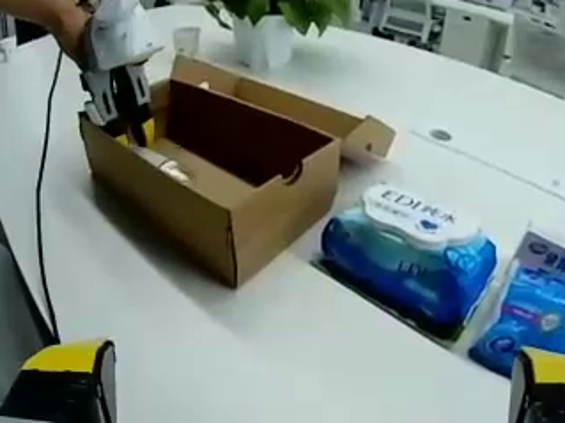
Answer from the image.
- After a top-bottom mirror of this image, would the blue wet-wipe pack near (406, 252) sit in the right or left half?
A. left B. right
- B.
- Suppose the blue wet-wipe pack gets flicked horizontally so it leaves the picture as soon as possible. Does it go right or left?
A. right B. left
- A.
